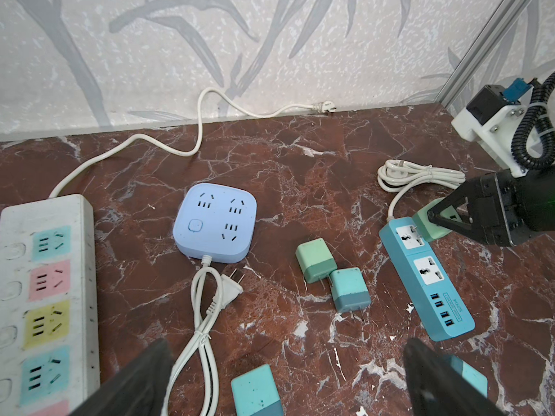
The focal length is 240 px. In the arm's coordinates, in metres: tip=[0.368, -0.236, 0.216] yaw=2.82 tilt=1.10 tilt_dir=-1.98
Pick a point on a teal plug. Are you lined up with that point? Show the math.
Teal plug: pixel (253, 387)
Spot straight below the gripper: (251, 383)
Error right in the image: about 0.002 m
Error up in the image: about -0.003 m
Image right, in the arm's axes = (cos(yaw), sin(yaw)) = (cos(2.82), sin(2.82)) = (-0.949, 0.316)
Image up, in the arm's axes = (-sin(yaw), cos(yaw)) = (-0.316, -0.949)
Move = error right * image right + error up * image up = 0.002 * (-0.949, 0.316) + (-0.003) * (-0.316, -0.949) = (-0.001, 0.003) m
Goal = tip + move = (0.368, -0.236) + (-0.001, 0.003) = (0.367, -0.233) m
Length of the move = sqrt((-0.001)^2 + 0.003^2) = 0.003 m
Lined up (within 0.02 m)? 0.003 < 0.02, so yes
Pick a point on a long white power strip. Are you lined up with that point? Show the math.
Long white power strip: pixel (37, 367)
Spot straight below the gripper: (251, 383)
Error right in the image: about -0.189 m
Error up in the image: about 0.010 m
Image right, in the arm's axes = (cos(yaw), sin(yaw)) = (cos(2.82), sin(2.82)) = (-0.949, 0.316)
Image up, in the arm's axes = (-sin(yaw), cos(yaw)) = (-0.316, -0.949)
Move = error right * image right + error up * image up = -0.189 * (-0.949, 0.316) + 0.010 * (-0.316, -0.949) = (0.176, -0.069) m
Goal = tip + move = (0.368, -0.236) + (0.176, -0.069) = (0.544, -0.305) m
Length of the move = sqrt(0.176^2 + (-0.069)^2) = 0.189 m
Lined up (within 0.02 m)? 0.189 >= 0.02, so no
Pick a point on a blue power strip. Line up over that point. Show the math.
Blue power strip: pixel (443, 312)
Spot straight below the gripper: (251, 383)
Error right in the image: about 0.237 m
Error up in the image: about 0.070 m
Image right, in the arm's axes = (cos(yaw), sin(yaw)) = (cos(2.82), sin(2.82)) = (-0.949, 0.316)
Image up, in the arm's axes = (-sin(yaw), cos(yaw)) = (-0.316, -0.949)
Move = error right * image right + error up * image up = 0.237 * (-0.949, 0.316) + 0.070 * (-0.316, -0.949) = (-0.247, 0.008) m
Goal = tip + move = (0.368, -0.236) + (-0.247, 0.008) = (0.121, -0.228) m
Length of the move = sqrt((-0.247)^2 + 0.008^2) = 0.247 m
Already lined up (within 0.02 m)? 0.247 >= 0.02, so no
